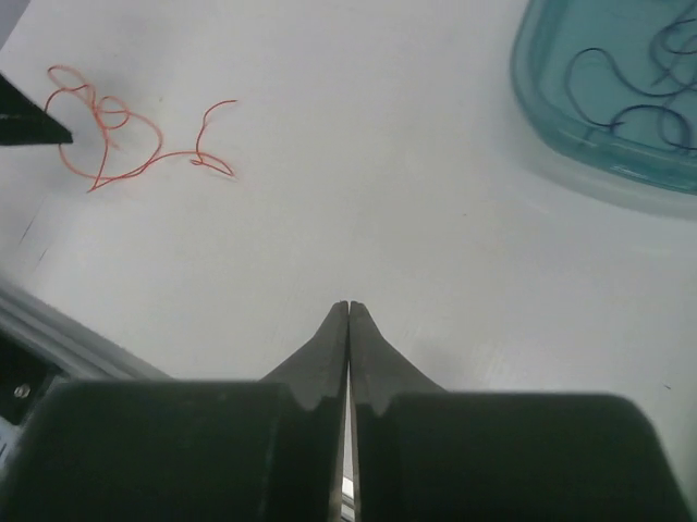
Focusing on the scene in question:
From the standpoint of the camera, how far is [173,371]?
1.397 ft

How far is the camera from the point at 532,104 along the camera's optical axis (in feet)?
1.085

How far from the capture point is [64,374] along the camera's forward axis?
443 mm

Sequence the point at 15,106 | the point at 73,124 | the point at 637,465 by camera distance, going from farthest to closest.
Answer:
the point at 73,124, the point at 15,106, the point at 637,465

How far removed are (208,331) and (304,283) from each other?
0.110 meters

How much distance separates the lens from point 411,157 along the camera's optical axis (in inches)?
17.02

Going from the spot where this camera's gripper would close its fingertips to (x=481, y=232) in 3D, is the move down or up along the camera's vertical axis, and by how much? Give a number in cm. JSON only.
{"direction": "up", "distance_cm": 4.8}

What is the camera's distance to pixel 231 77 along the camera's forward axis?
50.0 cm

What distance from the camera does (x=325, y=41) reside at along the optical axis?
488 mm

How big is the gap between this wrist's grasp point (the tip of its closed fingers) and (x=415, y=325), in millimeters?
253

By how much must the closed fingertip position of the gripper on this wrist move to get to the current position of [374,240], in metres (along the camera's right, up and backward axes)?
(0.024, 0.040, -0.269)

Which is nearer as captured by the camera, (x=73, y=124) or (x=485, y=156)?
(x=485, y=156)

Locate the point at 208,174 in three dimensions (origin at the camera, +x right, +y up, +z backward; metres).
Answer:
(-0.159, 0.100, -0.473)

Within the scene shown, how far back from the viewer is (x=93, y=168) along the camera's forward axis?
505 mm

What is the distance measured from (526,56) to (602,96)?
115mm

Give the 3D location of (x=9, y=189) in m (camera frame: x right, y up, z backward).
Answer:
(-0.426, 0.092, -0.522)

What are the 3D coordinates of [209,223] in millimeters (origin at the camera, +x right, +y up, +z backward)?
(-153, 44, -458)

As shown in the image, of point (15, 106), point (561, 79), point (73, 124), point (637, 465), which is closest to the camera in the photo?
point (637, 465)

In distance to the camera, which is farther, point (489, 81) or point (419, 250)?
point (489, 81)

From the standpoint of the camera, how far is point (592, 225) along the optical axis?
0.382m

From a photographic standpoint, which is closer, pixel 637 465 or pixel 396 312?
pixel 637 465

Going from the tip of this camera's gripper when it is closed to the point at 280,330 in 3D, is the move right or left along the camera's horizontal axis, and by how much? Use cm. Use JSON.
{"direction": "left", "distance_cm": 6.8}

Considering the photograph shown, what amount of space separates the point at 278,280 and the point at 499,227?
0.721 feet

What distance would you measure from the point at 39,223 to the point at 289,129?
32.1 centimetres

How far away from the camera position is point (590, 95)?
402 millimetres

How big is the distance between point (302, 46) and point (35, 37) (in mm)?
394

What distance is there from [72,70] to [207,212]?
0.991ft
